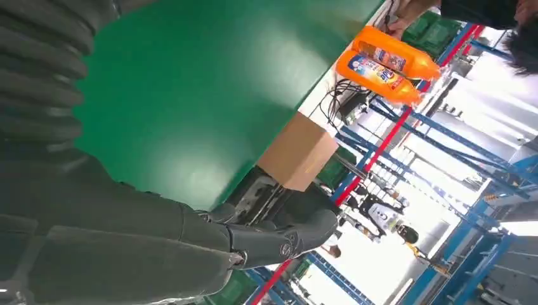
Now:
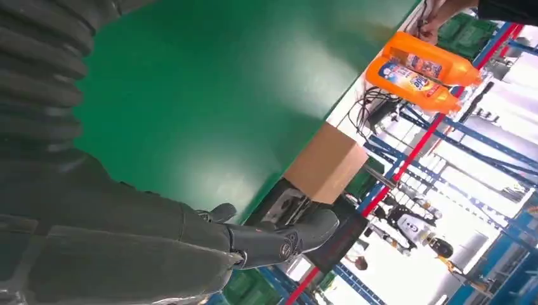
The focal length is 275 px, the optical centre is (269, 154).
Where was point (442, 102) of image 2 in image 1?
[405, 94]
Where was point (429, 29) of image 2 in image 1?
[396, 25]
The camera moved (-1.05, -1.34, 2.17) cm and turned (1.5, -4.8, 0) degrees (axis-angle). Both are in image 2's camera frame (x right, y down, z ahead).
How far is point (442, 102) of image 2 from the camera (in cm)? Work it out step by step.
Match in image 1: (405, 94)
Lens distortion: small
Without the rotation = (405, 94) rotated by (-1.5, 4.8, 0) degrees = (434, 99)
Disparity in x = 434 - 442 = -8 px, too small to triangulate
Depth ≈ 78.5 cm
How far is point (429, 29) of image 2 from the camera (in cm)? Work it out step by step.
Match in image 1: (396, 25)
Lens distortion: small
Without the rotation = (396, 25) rotated by (-1.5, 4.8, 0) degrees = (423, 28)
Disparity in x = 423 - 429 = -6 px, too small to triangulate
Depth ≈ 98.8 cm
